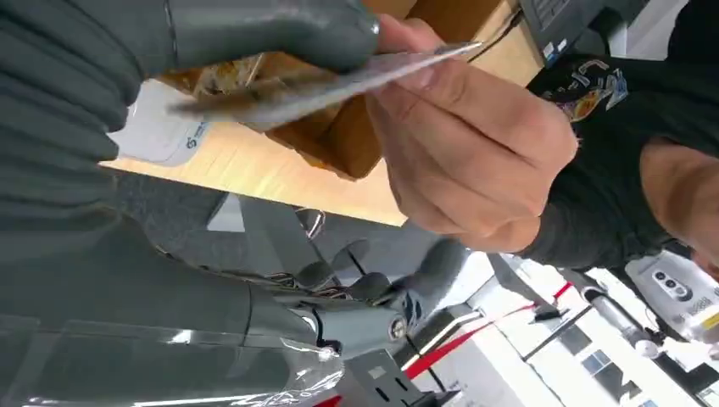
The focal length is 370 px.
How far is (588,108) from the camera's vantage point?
61.3 centimetres

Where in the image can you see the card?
(331,81)

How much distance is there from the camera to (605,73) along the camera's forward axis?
2.017ft
